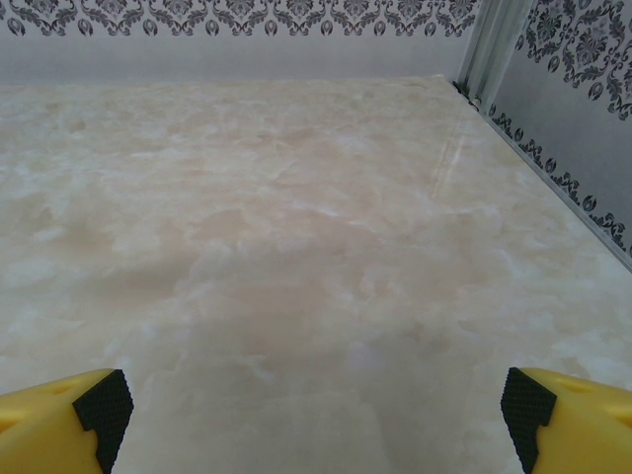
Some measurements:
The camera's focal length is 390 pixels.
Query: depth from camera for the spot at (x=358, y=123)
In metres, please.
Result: 0.357 m
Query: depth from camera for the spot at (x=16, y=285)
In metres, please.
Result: 0.209 m
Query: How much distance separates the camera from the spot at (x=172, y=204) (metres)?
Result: 0.263 m
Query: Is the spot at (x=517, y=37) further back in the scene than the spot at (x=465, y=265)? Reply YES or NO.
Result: YES
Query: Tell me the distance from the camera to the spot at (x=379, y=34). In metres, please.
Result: 0.424 m
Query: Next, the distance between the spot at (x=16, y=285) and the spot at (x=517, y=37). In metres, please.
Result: 0.497 m
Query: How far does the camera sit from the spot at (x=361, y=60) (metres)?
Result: 0.437 m
